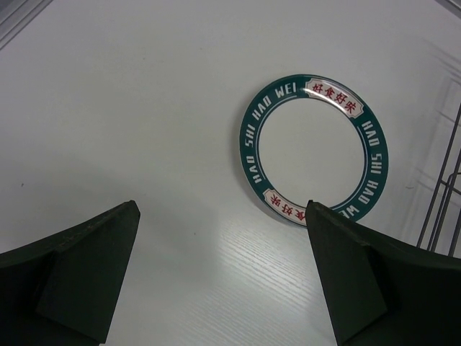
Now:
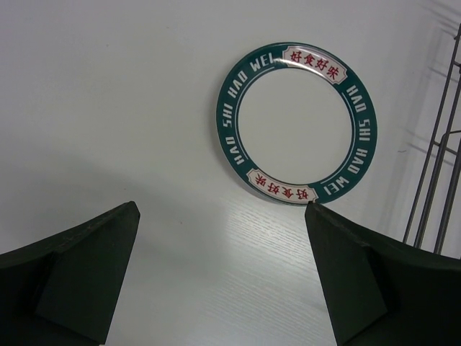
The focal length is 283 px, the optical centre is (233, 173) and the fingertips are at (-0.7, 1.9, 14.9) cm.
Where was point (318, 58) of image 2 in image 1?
[338, 92]
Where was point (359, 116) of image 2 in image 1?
[372, 150]
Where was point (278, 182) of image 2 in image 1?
[292, 204]
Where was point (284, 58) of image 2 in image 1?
[307, 88]
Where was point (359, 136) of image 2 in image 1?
[371, 169]
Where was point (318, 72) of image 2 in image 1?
[336, 105]
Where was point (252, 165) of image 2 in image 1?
[269, 185]
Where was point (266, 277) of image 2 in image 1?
[271, 296]
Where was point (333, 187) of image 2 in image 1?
[343, 214]
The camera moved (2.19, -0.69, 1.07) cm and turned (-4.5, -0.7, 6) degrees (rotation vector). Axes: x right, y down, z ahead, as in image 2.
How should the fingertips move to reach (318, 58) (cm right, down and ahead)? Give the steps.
Match in image 1: (338, 92)
Lens distortion: small
With the camera's turn undone = (338, 92) rotated by (4.5, 0.7, -6) degrees = (334, 56)
Disparity in x = 334 - 318 = 16 px
Pixels from centre = 334 - 233 = 101 px
Depth = (focal length * move right - pixels from centre * move ahead) / disparity = (283 * 2.19 - 101 * 1.07) / 16 = (619.77 - 108.07) / 16 = 511.7 / 16 = 32.0 cm
Right of the camera ≈ 9.8 cm
Down from the camera ≈ -13.1 cm
Offset = (right, down, depth) - fingertips = (9.8, -13.1, 32.0) - (-0.7, 1.9, 14.9) = (10.5, -15.0, 17.1) cm
If I closed now, would that point be between the fingertips? no
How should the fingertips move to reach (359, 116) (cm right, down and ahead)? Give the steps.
Match in image 1: (372, 150)
Lens distortion: small
With the camera's turn undone = (372, 150) rotated by (4.5, 0.7, -6) degrees = (374, 112)
Disparity in x = 374 - 359 = 15 px
Pixels from centre = 374 - 233 = 141 px
Depth = (focal length * move right - pixels from centre * move ahead) / disparity = (283 * 2.19 - 141 * 1.07) / 15 = (619.77 - 150.87) / 15 = 468.9 / 15 = 31.3 cm
Right of the camera ≈ 14.1 cm
Down from the camera ≈ -6.3 cm
Offset = (right, down, depth) - fingertips = (14.1, -6.3, 31.3) - (-0.7, 1.9, 14.9) = (14.8, -8.2, 16.4) cm
If I closed now, would that point be between the fingertips? no
